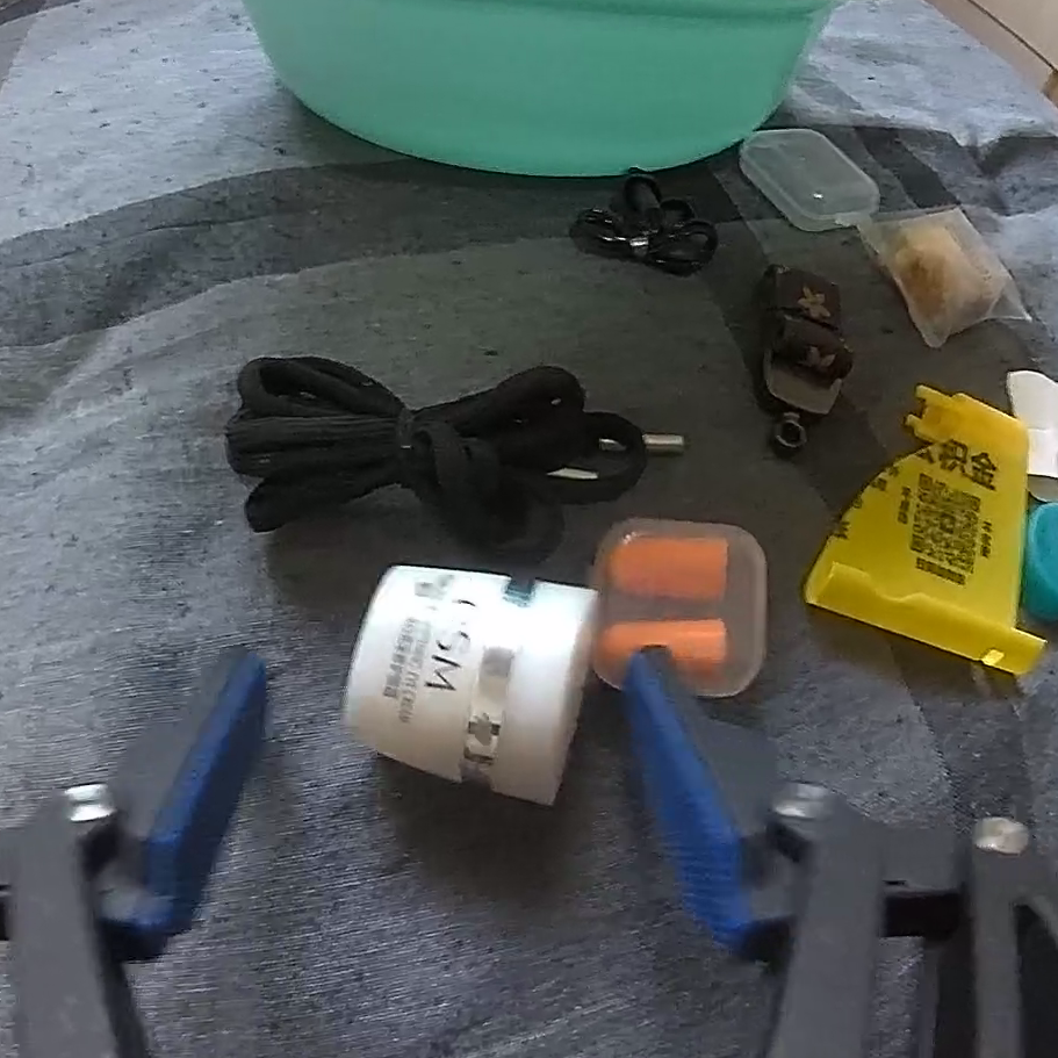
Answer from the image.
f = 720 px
Q: What's the straight distance from the wide teal plastic basin at (523, 23) over to the white cylindrical cream jar at (468, 677) (centimeters)? Digits only.
A: 14.7
Q: Can I get the width of the white cylindrical cream jar (centimeters)? Digits only.
A: 3.7
Q: Of the white cylindrical cream jar and the wide teal plastic basin, which is a longer way from the camera?
A: wide teal plastic basin
